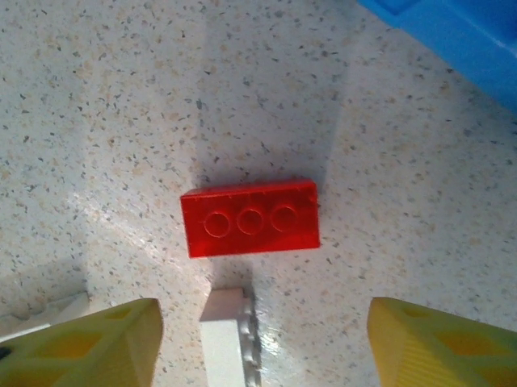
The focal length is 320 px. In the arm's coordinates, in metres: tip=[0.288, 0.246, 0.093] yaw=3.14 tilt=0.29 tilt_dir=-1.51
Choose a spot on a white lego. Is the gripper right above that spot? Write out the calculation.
White lego: pixel (230, 347)
Spot straight below the gripper: (266, 247)
Gap right in the picture ~ -0.018 m
Gap up in the picture ~ -0.048 m
Picture right, in the arm's axes = (cos(yaw), sin(yaw)) = (cos(3.14), sin(3.14)) = (-1.000, 0.002)
Picture up, in the arm's axes = (-sin(yaw), cos(yaw)) = (-0.002, -1.000)
Move = gap right * picture right + gap up * picture up = -0.018 * (-1.000, 0.002) + (-0.048) * (-0.002, -1.000) = (0.018, 0.048) m
Goal = tip + move = (0.288, 0.246) + (0.018, 0.048) = (0.306, 0.294) m
Distance to move = sqrt(0.018**2 + 0.048**2) = 0.051 m
Lined up (within 0.02 m)? 0.051 >= 0.02, so no
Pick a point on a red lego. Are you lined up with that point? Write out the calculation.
Red lego: pixel (252, 218)
Spot straight below the gripper: (266, 247)
Gap right in the picture ~ -0.006 m
Gap up in the picture ~ 0.015 m
Picture right, in the arm's axes = (cos(yaw), sin(yaw)) = (cos(3.14), sin(3.14)) = (-1.000, 0.002)
Picture up, in the arm's axes = (-sin(yaw), cos(yaw)) = (-0.002, -1.000)
Move = gap right * picture right + gap up * picture up = -0.006 * (-1.000, 0.002) + 0.015 * (-0.002, -1.000) = (0.006, -0.015) m
Goal = tip + move = (0.288, 0.246) + (0.006, -0.015) = (0.294, 0.231) m
Distance to move = sqrt(0.006**2 + (-0.015)**2) = 0.016 m
Lined up (within 0.02 m)? 0.016 < 0.02, so yes
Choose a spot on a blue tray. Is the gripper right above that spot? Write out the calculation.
Blue tray: pixel (471, 32)
Spot straight below the gripper: (266, 247)
Gap right in the picture ~ 0.069 m
Gap up in the picture ~ 0.085 m
Picture right, in the arm's axes = (cos(yaw), sin(yaw)) = (cos(3.14), sin(3.14)) = (-1.000, 0.002)
Picture up, in the arm's axes = (-sin(yaw), cos(yaw)) = (-0.002, -1.000)
Move = gap right * picture right + gap up * picture up = 0.069 * (-1.000, 0.002) + 0.085 * (-0.002, -1.000) = (-0.069, -0.085) m
Goal = tip + move = (0.288, 0.246) + (-0.069, -0.085) = (0.219, 0.161) m
Distance to move = sqrt((-0.069)**2 + (-0.085)**2) = 0.109 m
Lined up (within 0.02 m)? 0.109 >= 0.02, so no
